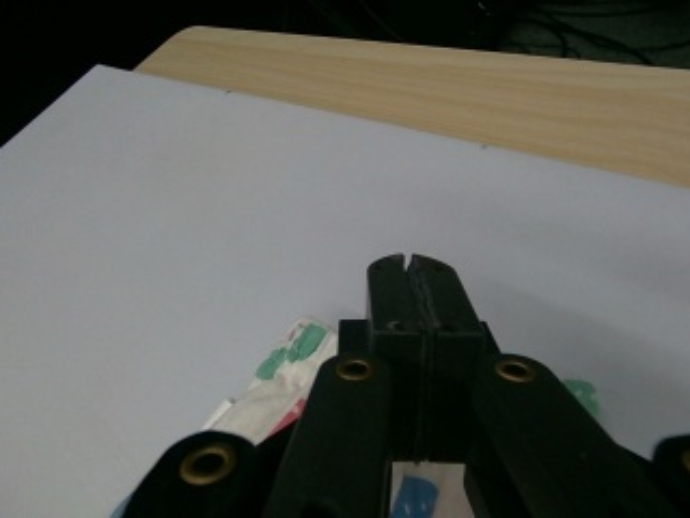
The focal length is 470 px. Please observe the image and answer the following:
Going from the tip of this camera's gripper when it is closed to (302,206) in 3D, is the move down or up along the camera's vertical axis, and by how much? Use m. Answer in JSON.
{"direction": "up", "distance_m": 0.034}

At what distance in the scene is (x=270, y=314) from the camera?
0.687 ft

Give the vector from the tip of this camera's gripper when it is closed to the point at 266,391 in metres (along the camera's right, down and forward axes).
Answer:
(-0.043, 0.046, 0.073)

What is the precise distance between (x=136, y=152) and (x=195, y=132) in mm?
48

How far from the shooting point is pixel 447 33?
125.5cm

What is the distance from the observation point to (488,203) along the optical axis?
8.02 inches

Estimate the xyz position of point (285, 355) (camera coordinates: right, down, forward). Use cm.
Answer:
(-2.4, 3.9, 19.3)

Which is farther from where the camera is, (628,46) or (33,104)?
(628,46)

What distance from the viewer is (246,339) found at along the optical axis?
8.05 inches

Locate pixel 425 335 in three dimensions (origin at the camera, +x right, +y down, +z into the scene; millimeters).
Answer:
(14, 13, 79)

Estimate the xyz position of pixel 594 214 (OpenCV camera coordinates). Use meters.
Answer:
(0.099, -0.018, 0.182)

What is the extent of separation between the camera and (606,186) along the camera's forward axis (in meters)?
0.188

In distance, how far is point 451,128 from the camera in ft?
0.898

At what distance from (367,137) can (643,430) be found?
18.7cm

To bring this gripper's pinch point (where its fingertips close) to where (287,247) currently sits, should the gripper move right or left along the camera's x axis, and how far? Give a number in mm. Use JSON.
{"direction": "left", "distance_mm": 40}

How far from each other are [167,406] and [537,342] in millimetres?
149

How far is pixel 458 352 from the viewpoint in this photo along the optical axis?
0.078 metres

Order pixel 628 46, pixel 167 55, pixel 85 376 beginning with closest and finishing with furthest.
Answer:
1. pixel 85 376
2. pixel 167 55
3. pixel 628 46

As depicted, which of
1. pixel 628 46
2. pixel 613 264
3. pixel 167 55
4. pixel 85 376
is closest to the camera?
pixel 613 264

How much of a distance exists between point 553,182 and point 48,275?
0.285m

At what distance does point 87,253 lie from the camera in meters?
0.286

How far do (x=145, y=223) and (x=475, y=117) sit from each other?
205 mm

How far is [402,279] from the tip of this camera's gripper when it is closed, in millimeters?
9

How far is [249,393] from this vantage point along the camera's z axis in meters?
0.187

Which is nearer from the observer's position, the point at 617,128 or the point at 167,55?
the point at 617,128

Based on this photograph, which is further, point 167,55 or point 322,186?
point 167,55

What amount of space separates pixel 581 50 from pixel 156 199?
4.234 ft
